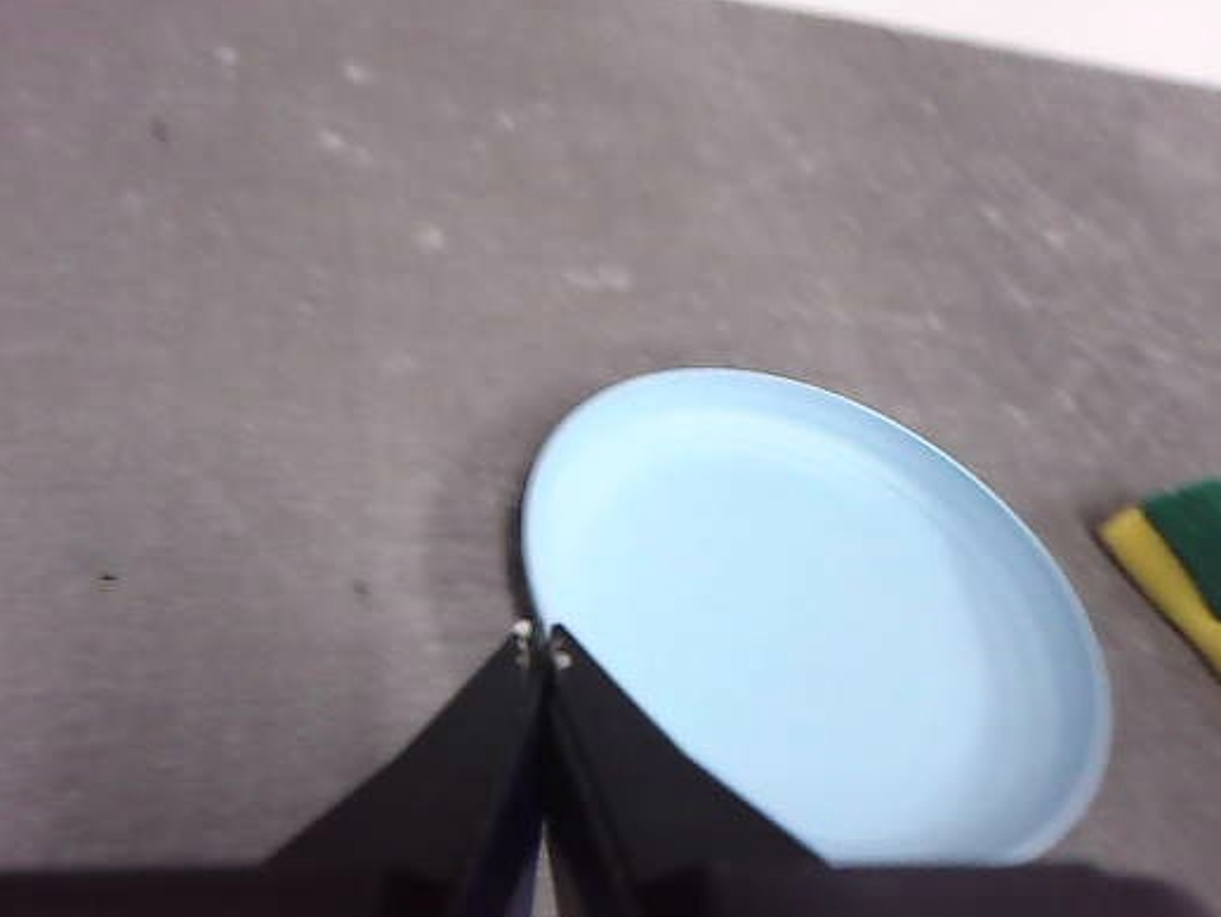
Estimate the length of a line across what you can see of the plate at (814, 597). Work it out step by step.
Actual span ≈ 20.4 cm
Opposite edges: (583, 403), (1072, 822)
Span in pixels = √((1072 − 583)² + (822 − 403)²) = 644 px
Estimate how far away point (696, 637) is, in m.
0.358
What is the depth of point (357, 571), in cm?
34.4
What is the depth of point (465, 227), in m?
0.498
